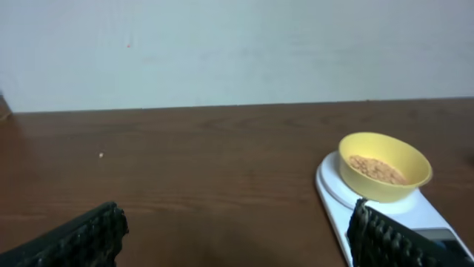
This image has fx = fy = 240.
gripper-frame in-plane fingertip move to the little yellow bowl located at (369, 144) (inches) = 8.3 right; 4.6 down
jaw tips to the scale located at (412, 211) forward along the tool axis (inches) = 7.2
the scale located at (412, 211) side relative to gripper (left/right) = right
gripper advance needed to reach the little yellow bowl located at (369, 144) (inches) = 10.7
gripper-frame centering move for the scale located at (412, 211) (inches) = 9.6 right; 6.8 down
